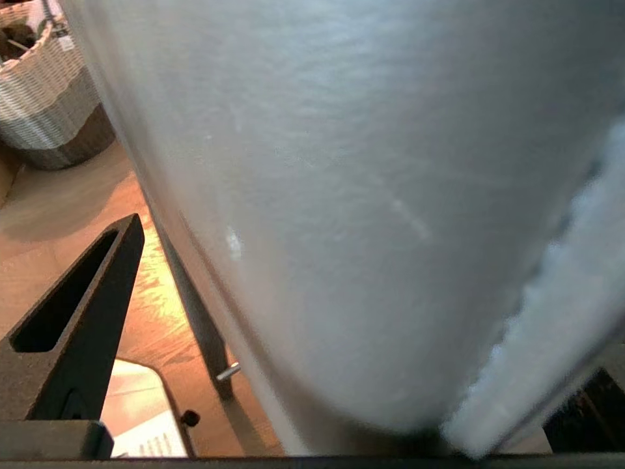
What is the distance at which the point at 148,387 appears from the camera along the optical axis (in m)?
0.548

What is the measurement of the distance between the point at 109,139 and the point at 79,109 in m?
0.151

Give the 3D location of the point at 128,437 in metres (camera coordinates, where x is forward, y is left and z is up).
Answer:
(0.505, 0.233, -0.257)

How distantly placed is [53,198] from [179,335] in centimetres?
69.8

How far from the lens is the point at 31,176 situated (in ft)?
4.158

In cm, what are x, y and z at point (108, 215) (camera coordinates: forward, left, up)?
(112.2, 57.2, 5.1)

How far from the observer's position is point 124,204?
1.152 m

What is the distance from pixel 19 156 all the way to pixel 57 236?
1.138 feet

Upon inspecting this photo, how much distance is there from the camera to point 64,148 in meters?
1.215

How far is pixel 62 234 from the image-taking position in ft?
3.574

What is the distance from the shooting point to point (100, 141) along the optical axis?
4.328 feet

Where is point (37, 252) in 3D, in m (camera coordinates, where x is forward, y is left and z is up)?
(1.057, 0.741, -0.049)

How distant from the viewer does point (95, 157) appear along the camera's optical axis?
1.310m

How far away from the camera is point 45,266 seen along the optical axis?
3.348ft

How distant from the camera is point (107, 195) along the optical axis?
1180 mm
